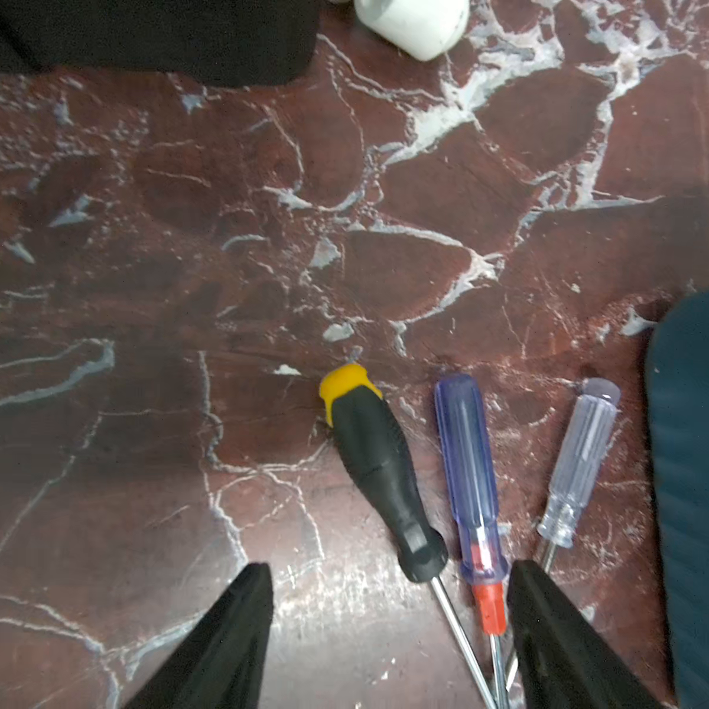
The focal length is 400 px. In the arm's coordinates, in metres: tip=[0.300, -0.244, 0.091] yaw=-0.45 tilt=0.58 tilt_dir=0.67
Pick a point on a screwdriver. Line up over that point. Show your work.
Screwdriver: at (368, 436)
Where the gripper would land: (340, 488)
Gap right in the image ≈ 0.007 m
Gap up in the image ≈ 0.023 m
Image right, in the arm's axes = (cos(yaw), sin(yaw)) = (cos(-0.45), sin(-0.45)) = (0.900, -0.435)
Image up, in the arm's axes = (-sin(yaw), cos(yaw)) = (0.435, 0.900)
Move = gap right * image right + gap up * image up = 0.007 * (0.900, -0.435) + 0.023 * (0.435, 0.900) = (0.016, 0.018) m
New position = tip + move = (0.300, -0.244) + (0.016, 0.018) = (0.316, -0.226) m
Length of the move = sqrt(0.016^2 + 0.018^2) = 0.024 m
Lined up before moving (within 0.02 m)? 0.024 >= 0.02, so no
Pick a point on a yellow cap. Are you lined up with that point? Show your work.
Yellow cap: at (349, 377)
Where the gripper would land: (340, 488)
Gap right in the image ≈ 0.000 m
Gap up in the image ≈ 0.044 m
Image right, in the arm's axes = (cos(yaw), sin(yaw)) = (cos(-0.45), sin(-0.45)) = (0.900, -0.435)
Image up, in the arm's axes = (-sin(yaw), cos(yaw)) = (0.435, 0.900)
Move = gap right * image right + gap up * image up = 0.000 * (0.900, -0.435) + 0.044 * (0.435, 0.900) = (0.019, 0.040) m
New position = tip + move = (0.300, -0.244) + (0.019, 0.040) = (0.319, -0.204) m
Length of the move = sqrt(0.019^2 + 0.040^2) = 0.044 m
Lined up (within 0.02 m)? 0.044 >= 0.02, so no
